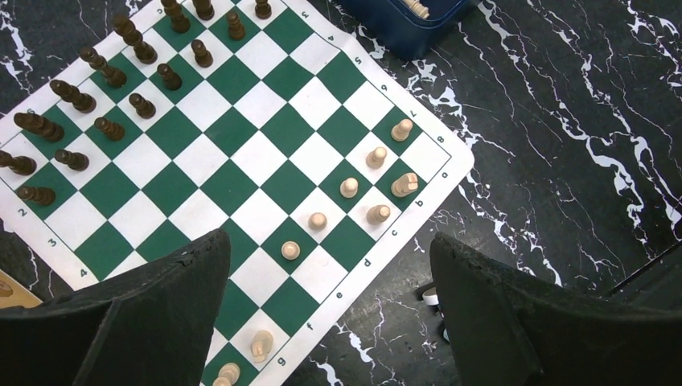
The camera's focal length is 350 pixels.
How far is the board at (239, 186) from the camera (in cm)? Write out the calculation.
Physical size ~ 28.5 cm
Endpoints: (125, 84), (359, 293)
Apparent size = sqrt((359 - 125)**2 + (293 - 84)**2) = 314 px
Depth = focal length * physical size / apparent size = 350 * 28.5 / 314 = 31.8 cm
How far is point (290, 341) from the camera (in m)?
0.295
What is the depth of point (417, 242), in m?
0.320
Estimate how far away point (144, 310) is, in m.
0.081
